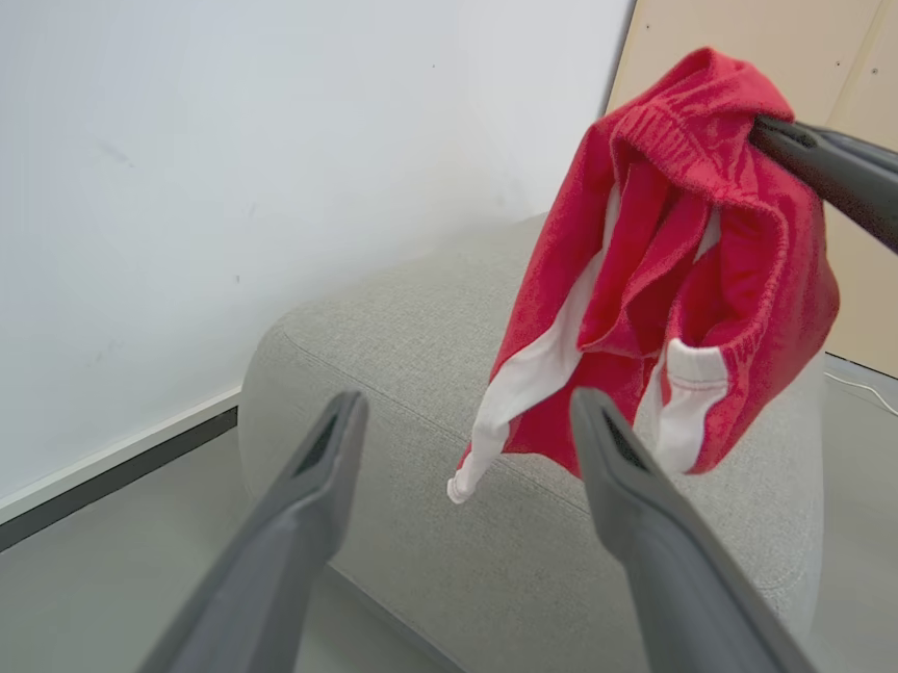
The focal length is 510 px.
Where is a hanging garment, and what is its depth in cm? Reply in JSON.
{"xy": [685, 260], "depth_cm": 19.6}
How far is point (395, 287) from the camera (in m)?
0.574
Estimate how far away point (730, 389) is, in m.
0.183
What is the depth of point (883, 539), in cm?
91.3
